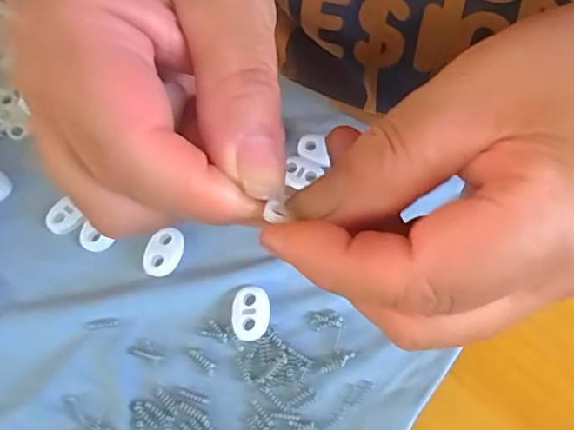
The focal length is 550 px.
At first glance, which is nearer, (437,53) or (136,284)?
(437,53)

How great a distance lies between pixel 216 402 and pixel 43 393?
0.225 ft

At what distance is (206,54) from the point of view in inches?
5.59

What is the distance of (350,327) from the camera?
227 millimetres

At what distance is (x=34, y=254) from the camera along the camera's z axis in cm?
26.1

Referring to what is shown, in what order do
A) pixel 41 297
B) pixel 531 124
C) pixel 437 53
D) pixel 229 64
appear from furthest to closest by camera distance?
1. pixel 41 297
2. pixel 437 53
3. pixel 229 64
4. pixel 531 124

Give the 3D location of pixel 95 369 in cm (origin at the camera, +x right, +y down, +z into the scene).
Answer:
(-7.6, 6.2, 23.7)

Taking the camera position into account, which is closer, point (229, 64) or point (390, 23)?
point (229, 64)

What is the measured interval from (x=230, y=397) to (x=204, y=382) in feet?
0.04

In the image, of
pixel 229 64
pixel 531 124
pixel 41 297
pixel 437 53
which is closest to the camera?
pixel 531 124

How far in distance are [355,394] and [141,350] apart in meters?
0.09

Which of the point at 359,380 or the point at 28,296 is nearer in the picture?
the point at 359,380

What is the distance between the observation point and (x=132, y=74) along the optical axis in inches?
5.27

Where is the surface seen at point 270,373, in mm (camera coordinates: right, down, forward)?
(-5, 63, 225)

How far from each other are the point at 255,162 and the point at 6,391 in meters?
0.17

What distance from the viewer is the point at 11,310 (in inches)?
9.86

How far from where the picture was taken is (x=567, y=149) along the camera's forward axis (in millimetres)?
111

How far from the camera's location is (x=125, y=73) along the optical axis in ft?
0.44

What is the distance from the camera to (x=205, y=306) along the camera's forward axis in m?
0.24

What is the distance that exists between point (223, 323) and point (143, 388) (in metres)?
0.04

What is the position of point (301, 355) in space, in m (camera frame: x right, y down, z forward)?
(0.007, 0.057, 0.225)

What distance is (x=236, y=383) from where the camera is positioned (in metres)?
0.23

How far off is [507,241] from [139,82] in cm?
9.2
